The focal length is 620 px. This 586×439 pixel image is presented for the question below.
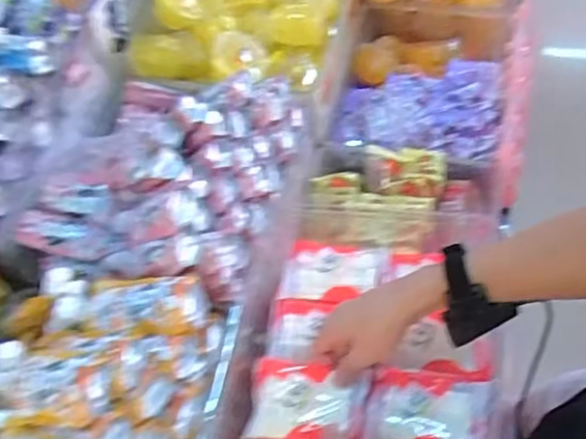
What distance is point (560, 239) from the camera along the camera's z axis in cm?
46.8

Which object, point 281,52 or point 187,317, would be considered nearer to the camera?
point 187,317

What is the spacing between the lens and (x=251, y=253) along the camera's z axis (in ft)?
2.248

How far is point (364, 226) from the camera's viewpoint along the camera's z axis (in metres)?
0.778

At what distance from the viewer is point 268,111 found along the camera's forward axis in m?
0.745

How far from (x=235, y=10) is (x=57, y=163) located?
1.032 ft

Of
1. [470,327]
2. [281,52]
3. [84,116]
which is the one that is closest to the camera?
[470,327]

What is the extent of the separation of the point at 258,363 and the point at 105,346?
148 millimetres

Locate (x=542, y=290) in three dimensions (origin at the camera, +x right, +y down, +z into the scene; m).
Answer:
(0.207, 0.059, 0.487)

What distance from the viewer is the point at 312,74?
82.8 cm

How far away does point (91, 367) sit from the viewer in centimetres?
52.1

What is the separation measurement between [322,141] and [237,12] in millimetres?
206

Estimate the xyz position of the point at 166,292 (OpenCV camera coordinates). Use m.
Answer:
(-0.110, 0.068, 0.593)

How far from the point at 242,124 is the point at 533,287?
38.6cm

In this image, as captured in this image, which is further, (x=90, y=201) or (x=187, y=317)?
(x=90, y=201)

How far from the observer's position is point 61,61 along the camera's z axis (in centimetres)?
75.7

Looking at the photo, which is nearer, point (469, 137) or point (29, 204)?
point (29, 204)

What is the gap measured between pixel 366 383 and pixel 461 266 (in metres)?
0.162

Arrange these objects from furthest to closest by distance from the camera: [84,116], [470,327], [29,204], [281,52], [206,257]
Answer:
1. [281,52]
2. [84,116]
3. [29,204]
4. [206,257]
5. [470,327]

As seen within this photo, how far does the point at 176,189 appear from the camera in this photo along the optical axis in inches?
25.91

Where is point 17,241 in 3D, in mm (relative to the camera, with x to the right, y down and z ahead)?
(-273, 25, 702)

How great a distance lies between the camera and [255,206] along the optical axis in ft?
2.315

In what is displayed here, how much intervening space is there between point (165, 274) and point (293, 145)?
0.236m
